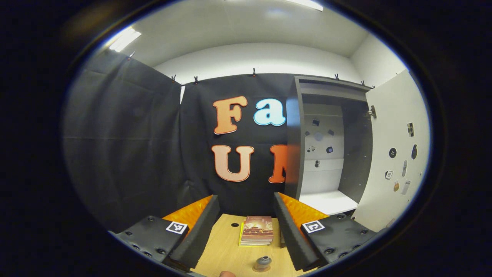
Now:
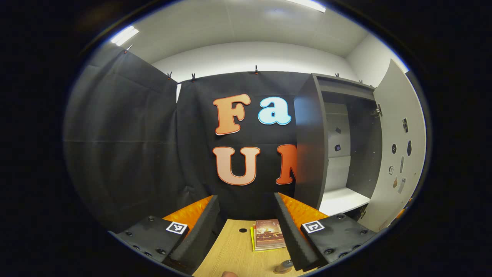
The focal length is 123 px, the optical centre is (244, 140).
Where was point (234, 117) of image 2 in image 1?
[232, 118]
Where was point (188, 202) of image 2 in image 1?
[188, 196]
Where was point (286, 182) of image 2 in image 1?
[278, 181]
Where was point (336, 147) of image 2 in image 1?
[327, 149]
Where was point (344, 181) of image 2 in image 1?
[336, 184]
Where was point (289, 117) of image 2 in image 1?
[283, 119]
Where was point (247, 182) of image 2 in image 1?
[241, 179]
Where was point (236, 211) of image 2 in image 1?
[232, 207]
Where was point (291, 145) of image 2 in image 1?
[283, 145]
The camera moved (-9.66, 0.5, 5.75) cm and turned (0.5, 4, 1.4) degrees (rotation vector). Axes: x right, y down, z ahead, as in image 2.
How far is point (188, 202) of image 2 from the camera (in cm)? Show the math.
Match in image 1: (188, 196)
Lens distortion: too large to triangulate
Depth: about 82.2 cm
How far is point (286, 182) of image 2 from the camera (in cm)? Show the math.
Match in image 1: (278, 181)
Lens distortion: too large to triangulate
Depth: about 78.3 cm
